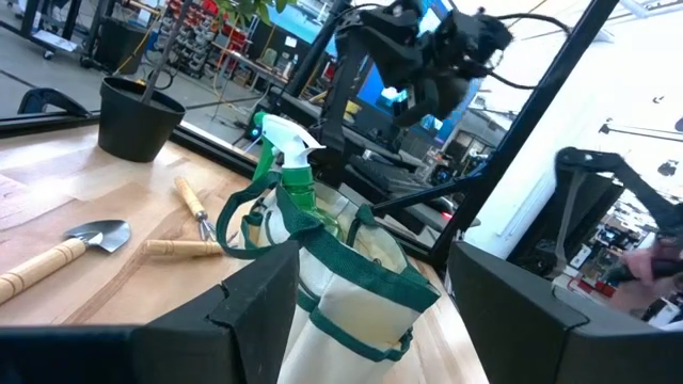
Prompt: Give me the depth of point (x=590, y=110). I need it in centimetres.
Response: 343.2 centimetres

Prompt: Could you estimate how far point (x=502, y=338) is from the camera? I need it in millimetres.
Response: 78 millimetres

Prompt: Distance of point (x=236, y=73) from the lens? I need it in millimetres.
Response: 4297 millimetres

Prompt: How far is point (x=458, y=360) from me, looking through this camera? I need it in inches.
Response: 17.4 inches

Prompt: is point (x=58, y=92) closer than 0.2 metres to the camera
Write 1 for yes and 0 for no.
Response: 0

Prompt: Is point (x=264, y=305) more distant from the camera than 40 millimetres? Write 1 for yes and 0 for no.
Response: 1

